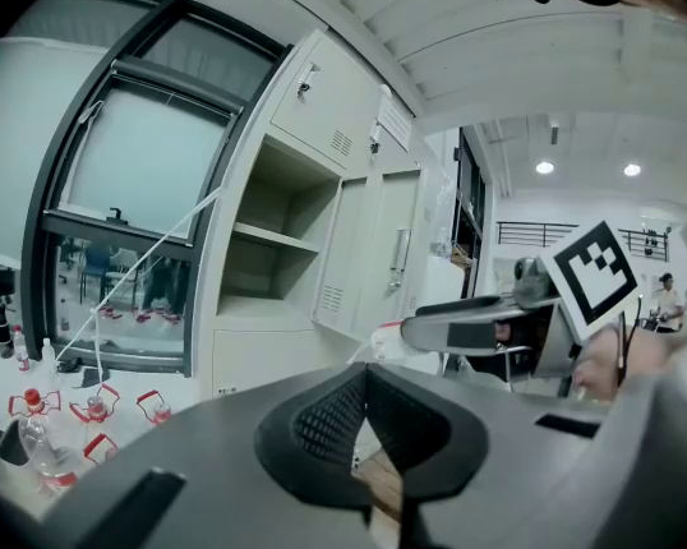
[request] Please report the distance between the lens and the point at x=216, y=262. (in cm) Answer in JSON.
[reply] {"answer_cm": 36.2}
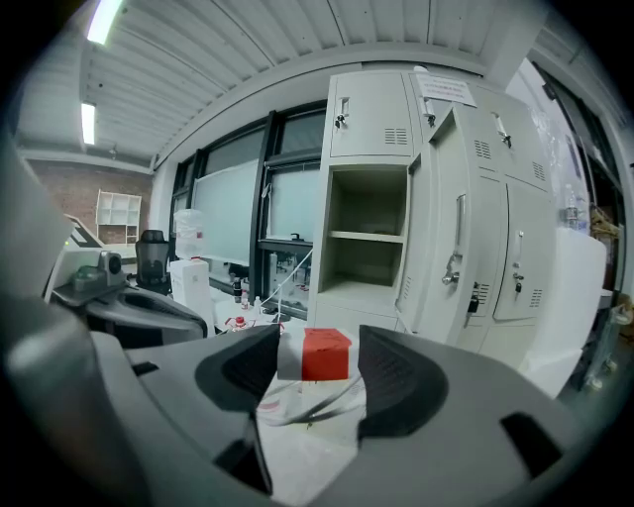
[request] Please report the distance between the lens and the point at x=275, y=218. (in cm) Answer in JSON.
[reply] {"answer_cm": 147.4}
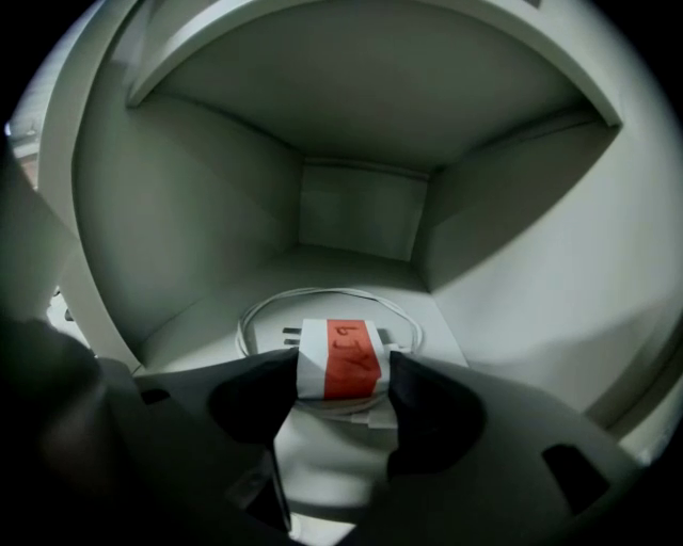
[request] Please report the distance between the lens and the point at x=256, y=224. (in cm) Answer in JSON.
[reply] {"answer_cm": 22.4}
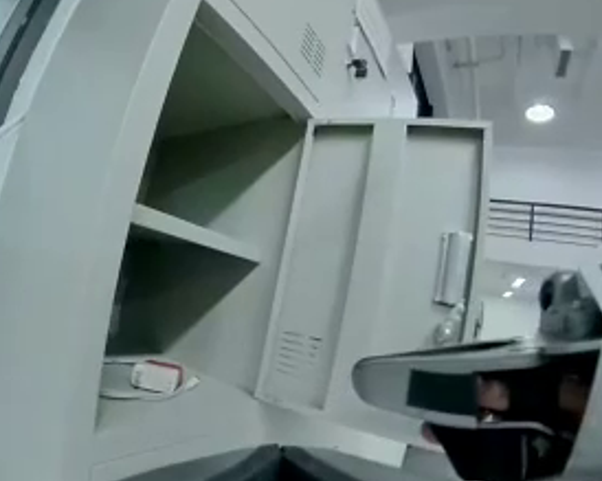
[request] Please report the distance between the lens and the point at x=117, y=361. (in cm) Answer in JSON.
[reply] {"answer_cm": 44.4}
